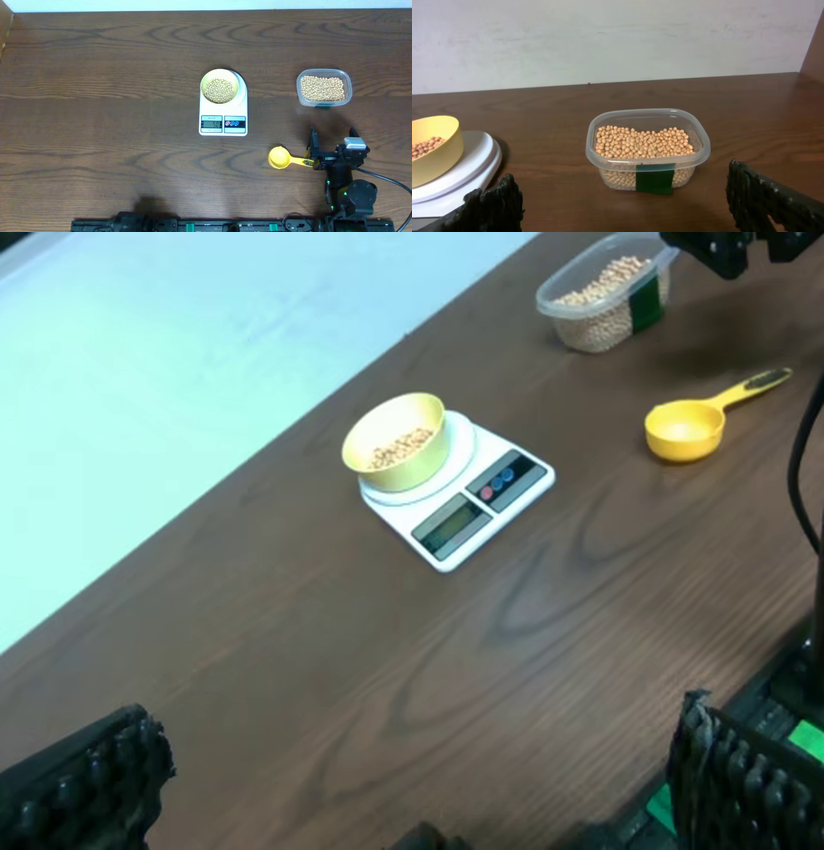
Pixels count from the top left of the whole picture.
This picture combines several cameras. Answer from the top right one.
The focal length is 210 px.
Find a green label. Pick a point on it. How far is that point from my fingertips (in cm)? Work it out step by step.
Where the fingertips would meet: at (615, 192), depth ~ 9.5 cm
Green label: at (655, 178), depth ~ 26.2 cm
Ahead = object depth - fingertip depth = 26.2 - 9.5 = 16.7 cm
Right of the fingertips ~ 4.9 cm
Down from the fingertips ~ 4.5 cm
Straight-line distance = sqrt(ahead**2 + right**2 + down**2) = sqrt(16.7**2 + 4.9**2 + 4.5**2) = 18.0 cm
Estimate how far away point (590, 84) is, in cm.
61.8
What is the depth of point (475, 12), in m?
0.511
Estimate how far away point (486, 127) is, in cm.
44.9
